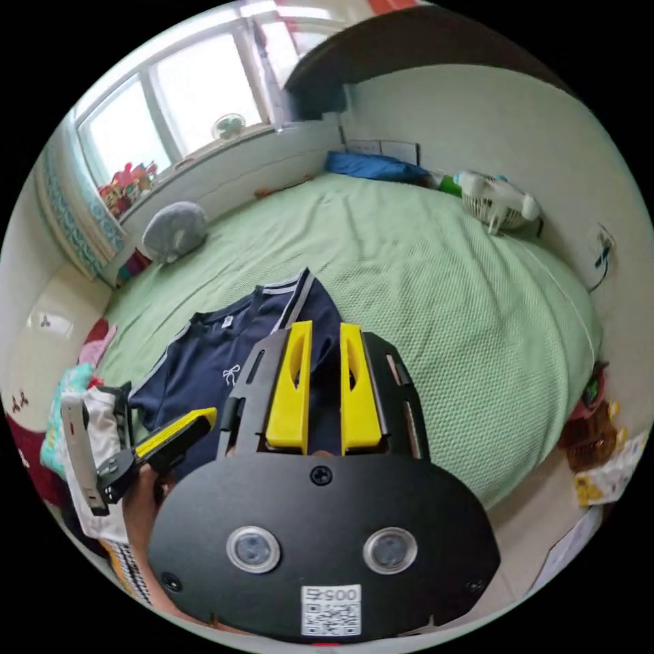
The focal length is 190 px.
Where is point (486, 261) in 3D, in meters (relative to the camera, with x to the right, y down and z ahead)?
(0.353, -0.157, 0.320)

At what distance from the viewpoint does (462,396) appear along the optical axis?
0.22m

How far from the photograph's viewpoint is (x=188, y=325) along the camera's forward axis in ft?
1.27

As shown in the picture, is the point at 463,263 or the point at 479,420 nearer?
the point at 479,420

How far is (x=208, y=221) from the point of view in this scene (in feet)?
3.42

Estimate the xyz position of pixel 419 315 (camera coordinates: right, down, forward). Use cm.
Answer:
(15.3, -2.8, 29.9)

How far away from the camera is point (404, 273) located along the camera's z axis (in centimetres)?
35.8

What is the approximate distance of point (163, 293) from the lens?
63.8 centimetres

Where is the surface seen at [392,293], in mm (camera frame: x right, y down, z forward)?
(117, -69, 331)

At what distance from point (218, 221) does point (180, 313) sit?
2.855ft

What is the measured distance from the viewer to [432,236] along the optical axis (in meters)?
0.40

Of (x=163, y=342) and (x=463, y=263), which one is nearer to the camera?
(x=463, y=263)

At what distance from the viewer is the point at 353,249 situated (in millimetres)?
431

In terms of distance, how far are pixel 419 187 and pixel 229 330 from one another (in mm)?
898

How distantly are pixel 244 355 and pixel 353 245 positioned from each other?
357 millimetres

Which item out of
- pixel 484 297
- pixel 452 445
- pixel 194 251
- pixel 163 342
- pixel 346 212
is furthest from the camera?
pixel 194 251

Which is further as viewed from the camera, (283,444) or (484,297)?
(484,297)

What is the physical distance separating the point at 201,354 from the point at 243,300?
0.527 ft

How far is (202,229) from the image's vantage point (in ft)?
2.67

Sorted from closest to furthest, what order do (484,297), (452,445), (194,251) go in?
(452,445) < (484,297) < (194,251)

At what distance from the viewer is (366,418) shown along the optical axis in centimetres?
6.6

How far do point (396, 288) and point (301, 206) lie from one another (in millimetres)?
638

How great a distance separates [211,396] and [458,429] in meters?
0.41
